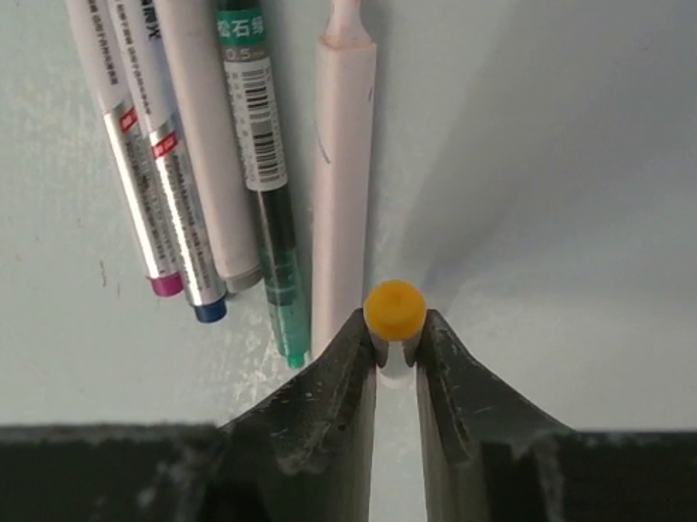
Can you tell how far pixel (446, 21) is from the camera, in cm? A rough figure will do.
12cm

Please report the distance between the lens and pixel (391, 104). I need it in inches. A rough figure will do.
5in

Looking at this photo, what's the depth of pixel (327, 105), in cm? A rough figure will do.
13cm

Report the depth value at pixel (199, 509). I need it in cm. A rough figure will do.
4cm

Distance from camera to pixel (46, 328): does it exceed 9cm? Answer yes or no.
Yes

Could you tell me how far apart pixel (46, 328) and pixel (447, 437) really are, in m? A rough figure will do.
0.17m

